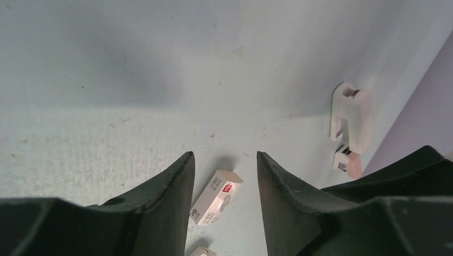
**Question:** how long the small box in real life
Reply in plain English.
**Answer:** 6.2 cm end to end.

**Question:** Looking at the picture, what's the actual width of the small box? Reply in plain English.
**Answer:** roughly 2.8 cm

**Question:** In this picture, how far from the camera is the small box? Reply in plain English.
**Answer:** That's 21.6 cm.

